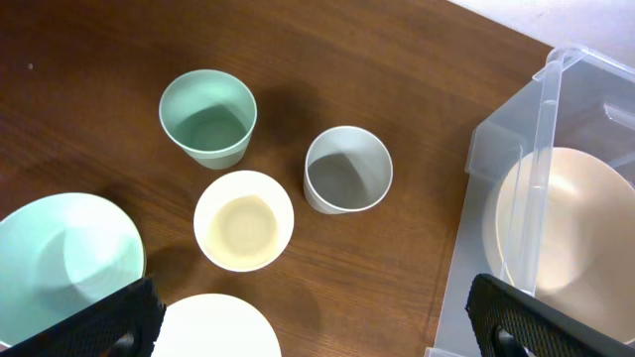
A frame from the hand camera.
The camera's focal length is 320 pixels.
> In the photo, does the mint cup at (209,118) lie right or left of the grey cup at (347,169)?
left
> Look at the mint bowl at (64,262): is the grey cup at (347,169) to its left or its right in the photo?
right
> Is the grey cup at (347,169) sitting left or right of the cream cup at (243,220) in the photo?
right
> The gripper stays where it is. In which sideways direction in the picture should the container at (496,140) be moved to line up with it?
left
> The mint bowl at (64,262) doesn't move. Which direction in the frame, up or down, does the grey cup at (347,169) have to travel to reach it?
down
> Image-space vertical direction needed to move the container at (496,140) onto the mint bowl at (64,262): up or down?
down
